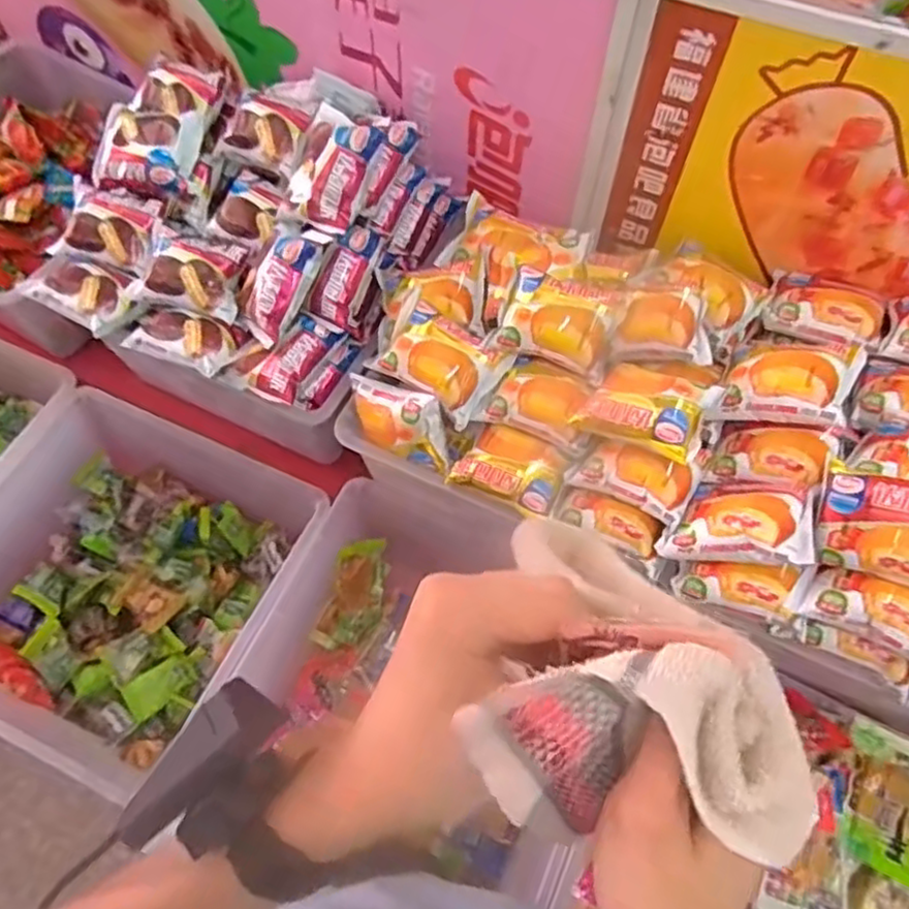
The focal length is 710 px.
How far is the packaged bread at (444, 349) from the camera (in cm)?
56.8
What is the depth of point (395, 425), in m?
0.55
